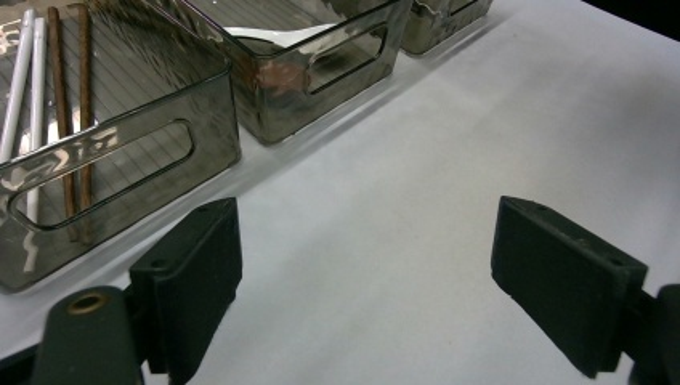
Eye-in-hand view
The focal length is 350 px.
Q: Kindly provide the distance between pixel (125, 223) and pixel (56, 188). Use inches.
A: The distance is about 2.2 in.
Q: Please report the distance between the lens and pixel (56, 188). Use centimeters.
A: It's about 21.1 cm away.
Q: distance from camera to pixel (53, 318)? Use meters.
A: Approximately 0.057 m.
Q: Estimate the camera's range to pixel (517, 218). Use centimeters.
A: That's 8.6 cm.
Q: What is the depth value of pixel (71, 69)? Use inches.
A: 10.8 in or so.
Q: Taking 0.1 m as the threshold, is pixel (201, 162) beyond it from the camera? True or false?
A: True
